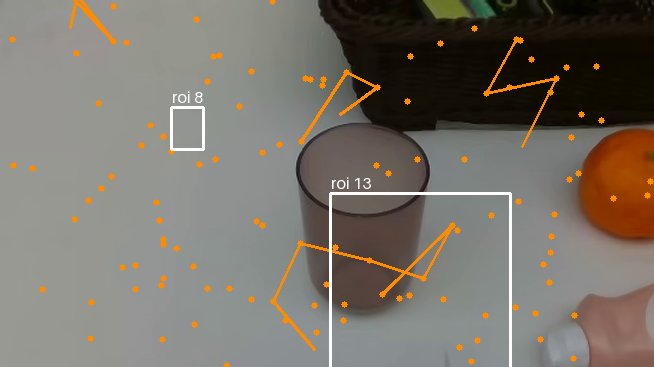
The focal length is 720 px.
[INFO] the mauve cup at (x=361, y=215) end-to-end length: 112 millimeters
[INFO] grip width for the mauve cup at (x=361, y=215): 64 millimeters
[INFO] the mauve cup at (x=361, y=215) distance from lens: 355 millimeters
